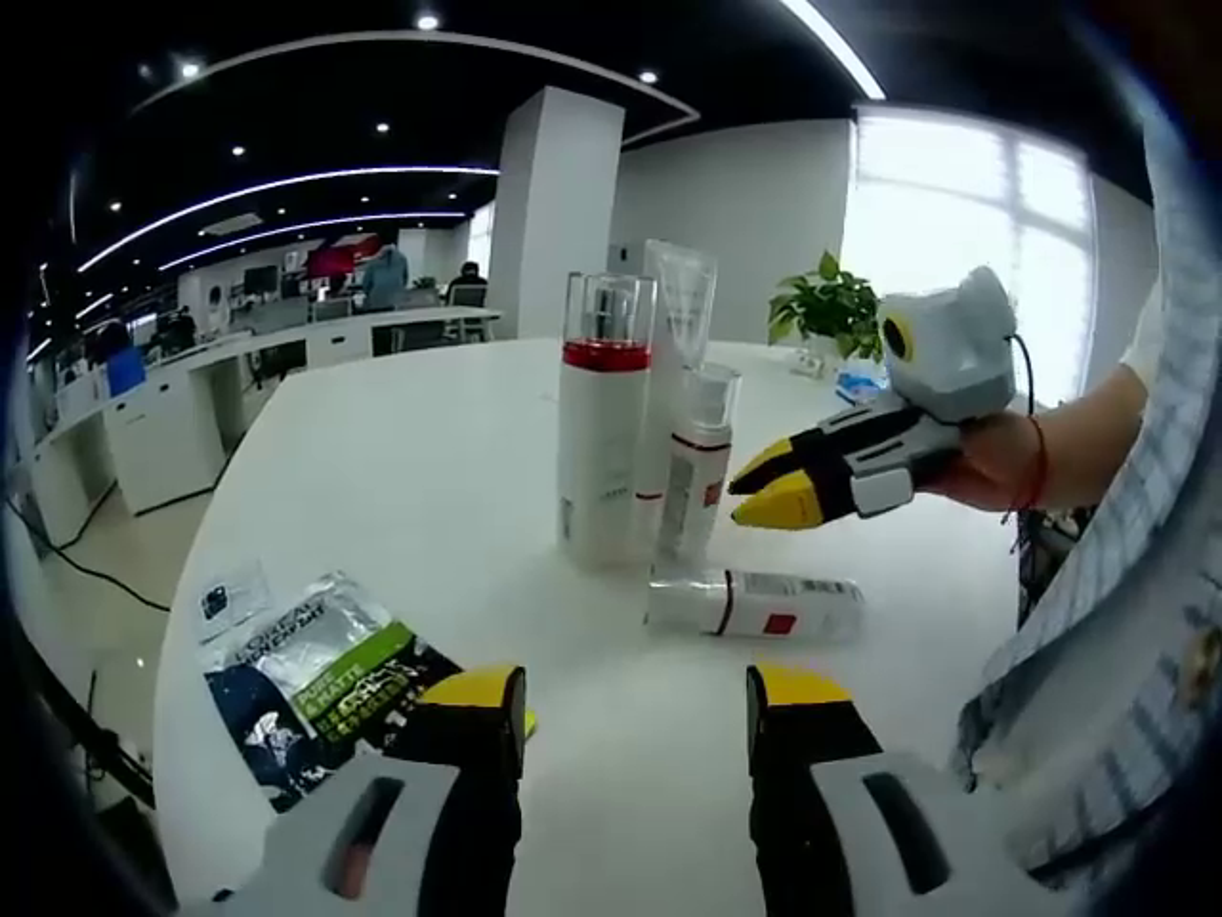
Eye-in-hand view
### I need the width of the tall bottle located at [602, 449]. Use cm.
Roughly 4.4 cm

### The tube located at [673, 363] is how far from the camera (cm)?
Roughly 22.1 cm

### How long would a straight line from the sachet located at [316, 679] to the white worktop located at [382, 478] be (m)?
Roughly 0.208 m

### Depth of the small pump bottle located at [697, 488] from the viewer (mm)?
Roughly 219 mm

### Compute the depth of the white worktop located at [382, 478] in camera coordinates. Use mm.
Roughly 301 mm

